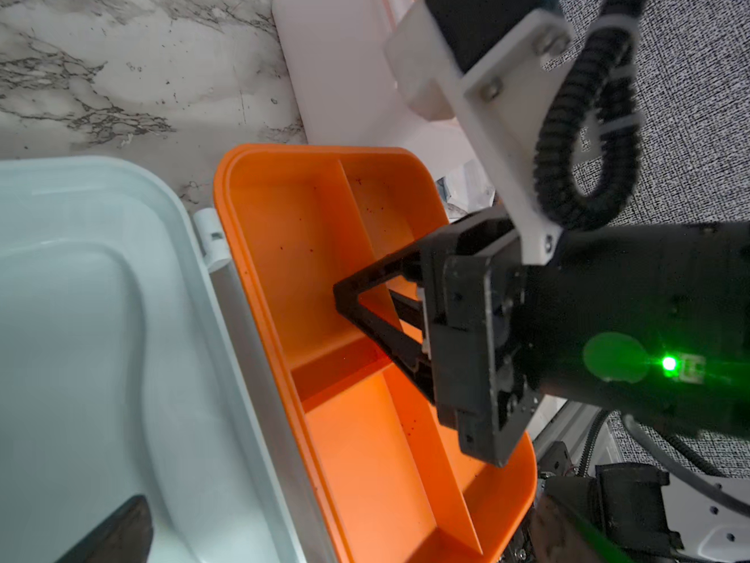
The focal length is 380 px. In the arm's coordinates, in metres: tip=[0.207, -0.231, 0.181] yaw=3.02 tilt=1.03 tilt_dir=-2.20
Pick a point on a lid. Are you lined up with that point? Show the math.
Lid: at (10, 379)
Spot straight below the gripper: (235, 496)
Offset right in the image ≈ -0.071 m
Offset up in the image ≈ 0.034 m
Image right, in the arm's axes = (cos(yaw), sin(yaw)) = (cos(3.02), sin(3.02)) = (-0.993, 0.121)
Image up, in the arm's axes = (-sin(yaw), cos(yaw)) = (-0.121, -0.993)
Move = offset right · image right + offset up · image up = -0.071 · (-0.993, 0.121) + 0.034 · (-0.121, -0.993) = (0.066, -0.042) m
Goal = tip + move = (0.207, -0.231) + (0.066, -0.042) = (0.273, -0.273) m
Distance to move = √(0.066² + (-0.042)²) = 0.078 m
Lined up (within 0.02 m)? 0.078 ≥ 0.02, so no
